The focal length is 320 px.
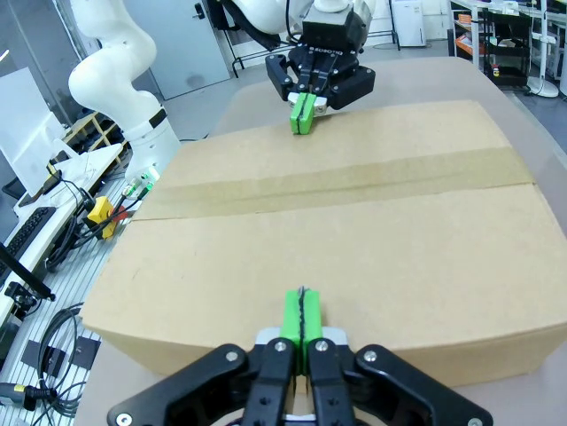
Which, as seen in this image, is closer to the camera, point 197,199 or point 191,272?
point 191,272

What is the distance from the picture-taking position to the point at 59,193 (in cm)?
85.1

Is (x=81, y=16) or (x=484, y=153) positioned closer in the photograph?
(x=484, y=153)

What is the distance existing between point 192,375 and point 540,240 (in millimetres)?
171

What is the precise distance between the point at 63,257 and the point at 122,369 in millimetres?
557

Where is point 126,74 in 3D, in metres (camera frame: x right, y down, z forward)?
(-0.301, -0.301, 0.558)

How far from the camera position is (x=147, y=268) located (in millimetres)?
210

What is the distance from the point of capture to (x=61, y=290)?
0.64 meters

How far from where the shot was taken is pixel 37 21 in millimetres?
1728

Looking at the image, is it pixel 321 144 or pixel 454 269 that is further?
pixel 321 144

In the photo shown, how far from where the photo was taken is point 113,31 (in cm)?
53.6

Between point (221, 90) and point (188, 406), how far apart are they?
3.15 meters

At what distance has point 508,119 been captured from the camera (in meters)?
0.34

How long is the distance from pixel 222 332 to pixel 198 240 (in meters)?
0.08

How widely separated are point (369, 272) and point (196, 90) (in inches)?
139.43

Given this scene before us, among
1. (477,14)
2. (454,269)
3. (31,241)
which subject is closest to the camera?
(454,269)

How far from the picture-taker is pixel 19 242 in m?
0.72

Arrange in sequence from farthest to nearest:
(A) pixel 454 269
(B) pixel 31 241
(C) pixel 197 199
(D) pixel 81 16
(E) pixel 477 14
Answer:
(E) pixel 477 14
(B) pixel 31 241
(D) pixel 81 16
(C) pixel 197 199
(A) pixel 454 269

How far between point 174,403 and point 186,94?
367.6cm

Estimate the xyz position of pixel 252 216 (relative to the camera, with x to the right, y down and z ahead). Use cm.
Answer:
(-1.5, -0.4, 21.3)

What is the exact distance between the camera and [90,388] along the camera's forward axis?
0.31m

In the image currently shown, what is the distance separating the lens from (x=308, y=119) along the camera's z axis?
0.29 meters

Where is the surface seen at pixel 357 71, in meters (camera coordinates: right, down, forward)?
(0.086, -0.157, 0.302)
